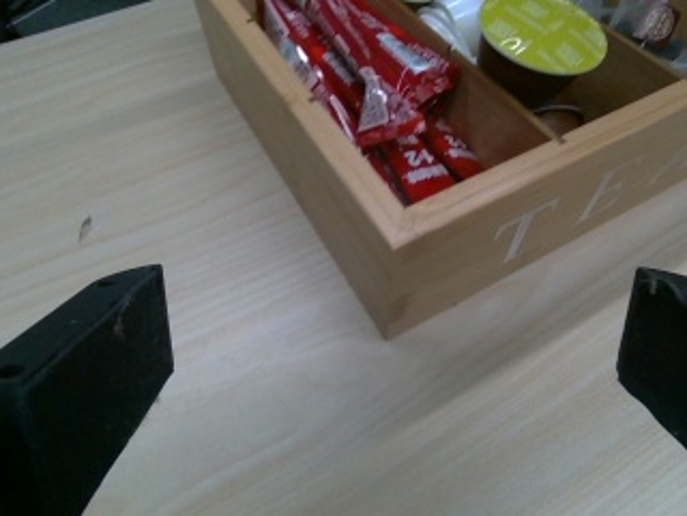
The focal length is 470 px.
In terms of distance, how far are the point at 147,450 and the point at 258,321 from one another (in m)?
0.070

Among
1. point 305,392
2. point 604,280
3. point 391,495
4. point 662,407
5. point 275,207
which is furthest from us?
point 275,207

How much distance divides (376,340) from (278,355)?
45 mm

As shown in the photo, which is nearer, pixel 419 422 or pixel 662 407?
pixel 662 407

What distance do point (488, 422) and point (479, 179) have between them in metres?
0.099

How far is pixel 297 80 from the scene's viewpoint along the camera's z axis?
7.85 inches

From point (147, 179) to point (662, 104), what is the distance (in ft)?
0.855

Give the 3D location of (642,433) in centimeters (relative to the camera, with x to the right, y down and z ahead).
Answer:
(12.1, 7.0, 18.4)

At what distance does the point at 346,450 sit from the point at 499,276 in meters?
0.105

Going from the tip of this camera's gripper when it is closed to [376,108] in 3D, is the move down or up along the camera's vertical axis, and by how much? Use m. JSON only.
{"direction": "up", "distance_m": 0.066}

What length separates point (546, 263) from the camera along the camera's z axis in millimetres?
229

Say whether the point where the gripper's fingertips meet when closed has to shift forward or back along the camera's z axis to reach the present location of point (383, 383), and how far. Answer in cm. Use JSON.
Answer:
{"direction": "forward", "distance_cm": 8.8}

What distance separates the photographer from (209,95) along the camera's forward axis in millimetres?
316

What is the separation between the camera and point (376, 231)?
0.521 feet

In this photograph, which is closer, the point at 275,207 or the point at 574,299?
the point at 574,299

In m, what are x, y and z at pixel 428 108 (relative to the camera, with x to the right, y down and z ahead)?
(0.039, -0.069, 0.214)

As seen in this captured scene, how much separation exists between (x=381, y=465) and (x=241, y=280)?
10.9 centimetres

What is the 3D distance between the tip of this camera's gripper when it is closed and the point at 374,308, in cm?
9.3

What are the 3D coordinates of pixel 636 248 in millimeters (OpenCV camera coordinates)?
(148, -5, 231)

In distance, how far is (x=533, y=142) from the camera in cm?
18.4

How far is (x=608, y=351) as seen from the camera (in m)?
0.203

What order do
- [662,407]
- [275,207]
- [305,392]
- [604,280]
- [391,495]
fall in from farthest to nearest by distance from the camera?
[275,207] > [604,280] > [305,392] > [391,495] > [662,407]

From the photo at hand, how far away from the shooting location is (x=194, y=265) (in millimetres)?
241

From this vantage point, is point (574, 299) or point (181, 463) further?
point (574, 299)

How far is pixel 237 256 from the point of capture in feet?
0.794

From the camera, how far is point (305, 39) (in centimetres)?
21.9

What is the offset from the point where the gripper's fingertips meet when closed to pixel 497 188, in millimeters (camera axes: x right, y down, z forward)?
(42, -32, 48)
